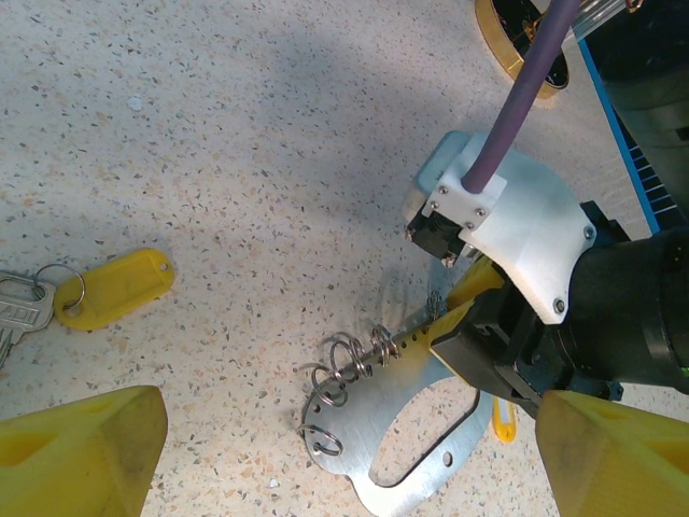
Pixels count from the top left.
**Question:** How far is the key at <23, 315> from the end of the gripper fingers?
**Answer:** Straight-line range from the fingertips to the key at <23, 315>: 13.5 cm.

